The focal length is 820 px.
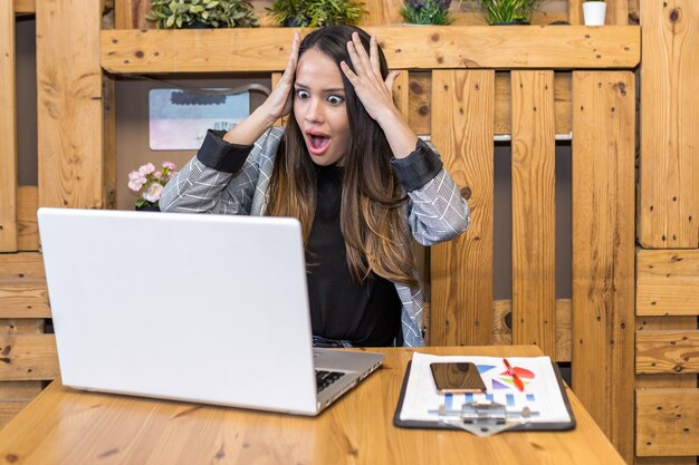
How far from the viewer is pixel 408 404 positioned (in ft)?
3.95

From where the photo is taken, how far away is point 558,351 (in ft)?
8.61

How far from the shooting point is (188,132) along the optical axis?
2.79m

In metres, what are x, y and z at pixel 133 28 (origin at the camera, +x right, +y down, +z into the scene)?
(-0.71, -0.67, 2.71)

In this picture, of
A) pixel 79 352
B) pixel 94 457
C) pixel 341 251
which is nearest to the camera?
pixel 94 457

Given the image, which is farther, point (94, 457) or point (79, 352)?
point (79, 352)

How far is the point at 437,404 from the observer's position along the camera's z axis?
1.20m

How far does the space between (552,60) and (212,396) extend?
1740 millimetres

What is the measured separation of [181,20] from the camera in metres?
2.54

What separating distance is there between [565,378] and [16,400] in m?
1.81

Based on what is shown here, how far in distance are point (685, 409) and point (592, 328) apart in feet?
1.25

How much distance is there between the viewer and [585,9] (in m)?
2.55

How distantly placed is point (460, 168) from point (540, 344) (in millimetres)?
609

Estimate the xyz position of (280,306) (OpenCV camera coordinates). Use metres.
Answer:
(-0.09, 0.10, 1.09)

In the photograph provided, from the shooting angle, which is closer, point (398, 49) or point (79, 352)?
point (79, 352)

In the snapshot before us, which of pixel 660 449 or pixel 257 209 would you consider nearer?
pixel 257 209

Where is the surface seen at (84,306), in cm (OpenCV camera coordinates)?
(-39, 11, 121)

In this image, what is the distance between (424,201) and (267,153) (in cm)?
51

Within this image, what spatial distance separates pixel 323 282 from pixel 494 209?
94 centimetres

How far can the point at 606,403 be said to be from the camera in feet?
8.52

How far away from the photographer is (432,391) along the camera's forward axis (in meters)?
1.25

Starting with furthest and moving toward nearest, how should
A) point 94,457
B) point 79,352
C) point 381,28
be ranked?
point 381,28
point 79,352
point 94,457

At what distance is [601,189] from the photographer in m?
2.56
